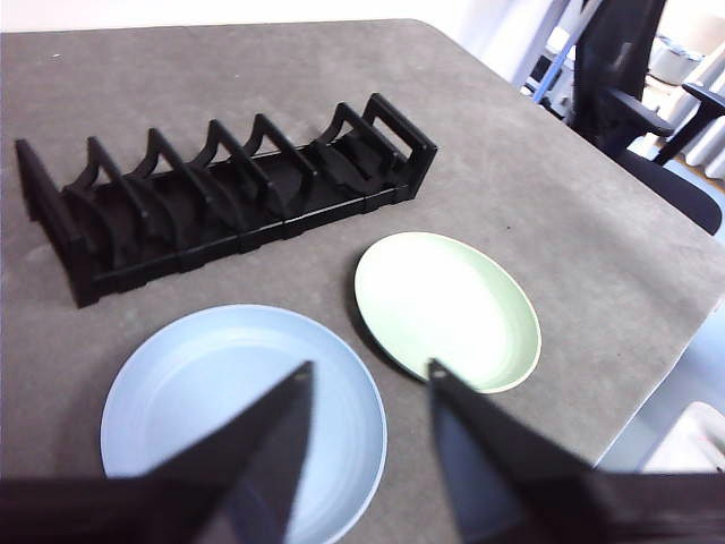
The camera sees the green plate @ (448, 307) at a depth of 21.3 inches.
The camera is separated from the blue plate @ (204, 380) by 15.8 inches.
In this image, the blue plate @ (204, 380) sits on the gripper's left.
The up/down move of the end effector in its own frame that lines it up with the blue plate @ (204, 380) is 5.8 inches down.
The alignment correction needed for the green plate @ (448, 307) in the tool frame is 3.2 inches right and 6.0 inches down.
